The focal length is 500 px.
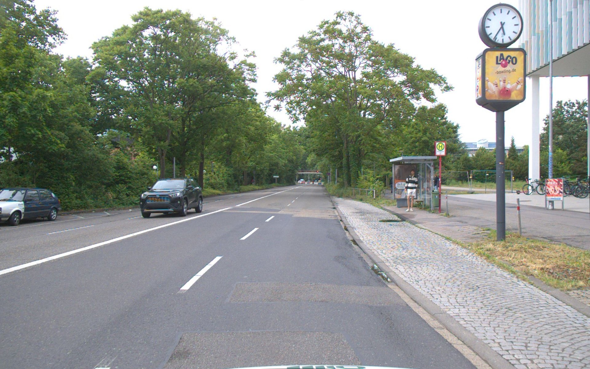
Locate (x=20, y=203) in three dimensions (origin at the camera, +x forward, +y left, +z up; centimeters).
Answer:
(1951, 1098, -82)

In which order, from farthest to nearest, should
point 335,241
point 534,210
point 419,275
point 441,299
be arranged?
point 534,210 → point 335,241 → point 419,275 → point 441,299

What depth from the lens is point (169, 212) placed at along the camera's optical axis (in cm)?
2103

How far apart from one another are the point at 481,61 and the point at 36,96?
22.1 meters

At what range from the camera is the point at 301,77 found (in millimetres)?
46600

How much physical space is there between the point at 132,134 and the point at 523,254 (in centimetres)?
3884

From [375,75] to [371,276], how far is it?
120 feet

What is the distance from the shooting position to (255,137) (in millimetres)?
71772

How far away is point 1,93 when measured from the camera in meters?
22.8

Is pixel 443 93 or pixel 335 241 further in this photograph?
pixel 443 93

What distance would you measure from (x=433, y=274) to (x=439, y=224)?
9.11m

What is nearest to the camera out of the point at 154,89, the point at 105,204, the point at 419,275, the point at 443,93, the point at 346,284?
the point at 346,284

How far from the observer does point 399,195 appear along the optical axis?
2704cm

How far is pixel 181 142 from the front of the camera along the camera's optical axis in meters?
49.4

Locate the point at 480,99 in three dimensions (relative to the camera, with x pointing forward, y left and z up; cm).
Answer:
(1172, -428, 184)

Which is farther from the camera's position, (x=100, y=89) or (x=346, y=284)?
(x=100, y=89)

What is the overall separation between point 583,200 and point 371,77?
2289 cm

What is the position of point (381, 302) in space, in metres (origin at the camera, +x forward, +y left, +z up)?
(6.52, -1.08, -1.52)

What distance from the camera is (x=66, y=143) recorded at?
24.2 m

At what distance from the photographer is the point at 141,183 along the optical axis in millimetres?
33997

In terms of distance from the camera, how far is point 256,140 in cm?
7107

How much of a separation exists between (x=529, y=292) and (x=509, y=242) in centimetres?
444
